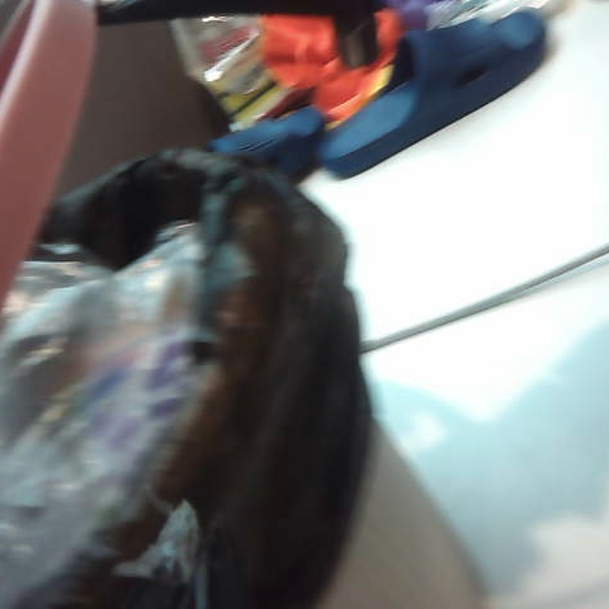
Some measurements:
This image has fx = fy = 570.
- left or right the bag at x=284, y=381: right
- end effector to the bag at x=284, y=381 axial (inches): 2
